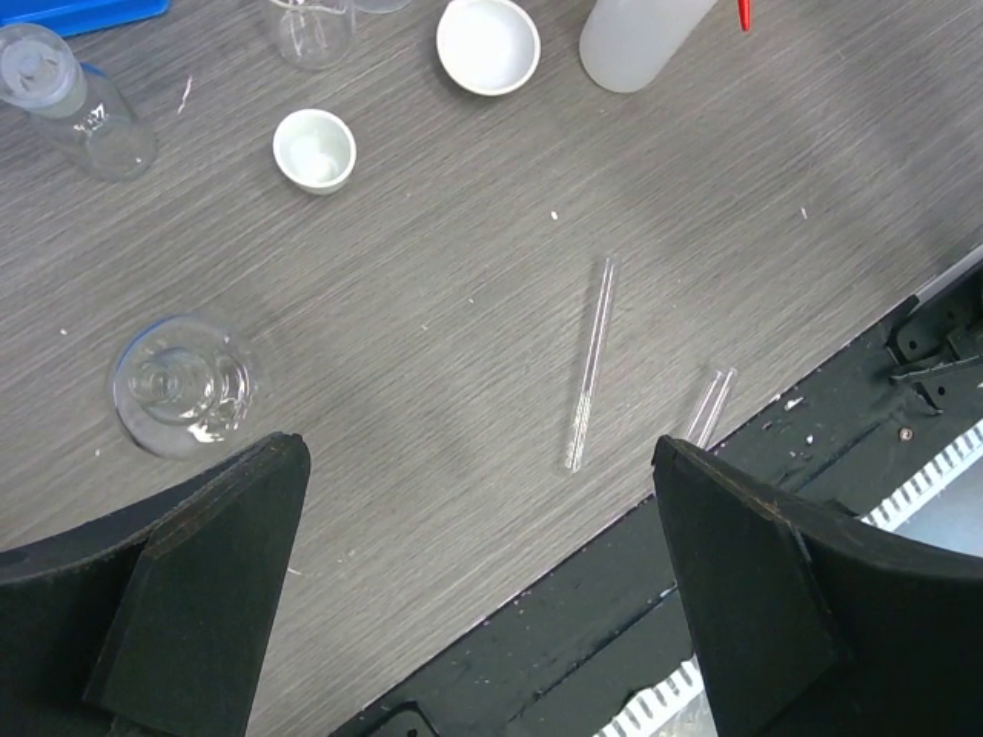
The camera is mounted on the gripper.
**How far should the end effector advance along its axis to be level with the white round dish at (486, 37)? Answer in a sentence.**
Along the tool axis, the white round dish at (486, 37) sits beyond the tool tip by 328mm.

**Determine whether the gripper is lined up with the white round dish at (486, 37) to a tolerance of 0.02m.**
No

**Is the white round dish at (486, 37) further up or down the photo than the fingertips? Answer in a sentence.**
The white round dish at (486, 37) is further up in the photo.

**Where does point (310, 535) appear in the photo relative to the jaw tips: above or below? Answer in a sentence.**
Point (310, 535) appears below the jaw tips in the photo.

